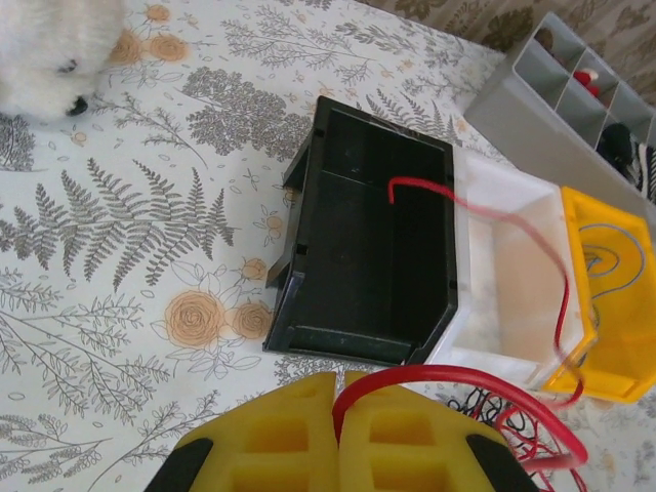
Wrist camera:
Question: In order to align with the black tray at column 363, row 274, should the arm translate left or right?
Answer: right

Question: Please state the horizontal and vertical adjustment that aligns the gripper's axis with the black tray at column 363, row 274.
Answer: right: 0.025 metres, down: 0.099 metres

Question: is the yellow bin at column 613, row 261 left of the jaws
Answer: no

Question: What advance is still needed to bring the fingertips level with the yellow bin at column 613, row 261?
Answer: 0.304 metres

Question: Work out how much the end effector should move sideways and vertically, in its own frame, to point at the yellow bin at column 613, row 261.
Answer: right: 0.298 metres, down: 0.127 metres

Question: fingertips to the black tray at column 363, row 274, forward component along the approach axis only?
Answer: 0.230 metres

